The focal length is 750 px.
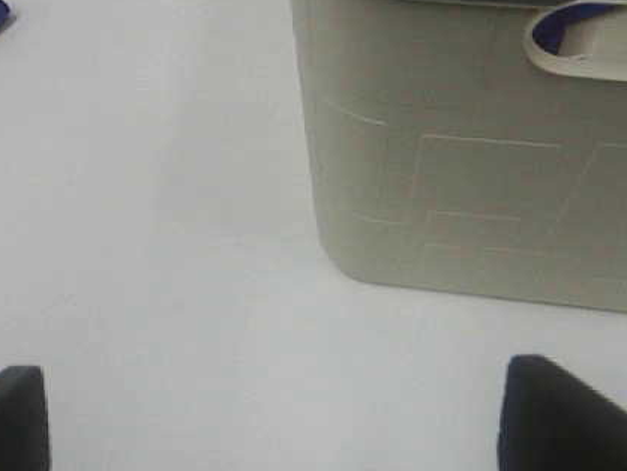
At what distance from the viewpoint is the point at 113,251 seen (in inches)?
15.49

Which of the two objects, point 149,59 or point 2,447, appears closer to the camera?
point 2,447

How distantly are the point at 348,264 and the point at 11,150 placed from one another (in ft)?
0.688

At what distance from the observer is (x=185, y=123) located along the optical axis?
0.443 meters

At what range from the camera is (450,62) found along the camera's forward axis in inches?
9.37

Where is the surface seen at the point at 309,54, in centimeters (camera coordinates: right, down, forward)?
(-0.1, -6.3, 26.0)

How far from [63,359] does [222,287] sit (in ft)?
0.279

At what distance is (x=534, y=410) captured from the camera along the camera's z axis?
110mm

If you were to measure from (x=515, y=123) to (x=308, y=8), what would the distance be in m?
0.081

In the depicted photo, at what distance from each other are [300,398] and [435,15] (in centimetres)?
19.8

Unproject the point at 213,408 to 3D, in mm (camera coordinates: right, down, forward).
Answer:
(-47, 81, 350)

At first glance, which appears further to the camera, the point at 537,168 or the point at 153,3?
the point at 153,3

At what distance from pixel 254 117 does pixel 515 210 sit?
191 mm

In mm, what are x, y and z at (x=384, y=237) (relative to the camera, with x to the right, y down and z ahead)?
(32, 1, 342)

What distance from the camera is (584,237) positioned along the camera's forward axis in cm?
32.1

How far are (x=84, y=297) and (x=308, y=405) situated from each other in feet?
0.415

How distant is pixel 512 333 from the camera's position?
1.234ft

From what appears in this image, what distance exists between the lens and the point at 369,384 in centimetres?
35.9

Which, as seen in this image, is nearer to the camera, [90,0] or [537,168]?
[537,168]

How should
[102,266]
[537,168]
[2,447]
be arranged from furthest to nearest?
1. [102,266]
2. [537,168]
3. [2,447]

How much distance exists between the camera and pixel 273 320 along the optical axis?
37.5 centimetres

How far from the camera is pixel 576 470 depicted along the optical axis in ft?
0.324

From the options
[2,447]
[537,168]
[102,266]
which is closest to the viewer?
[2,447]
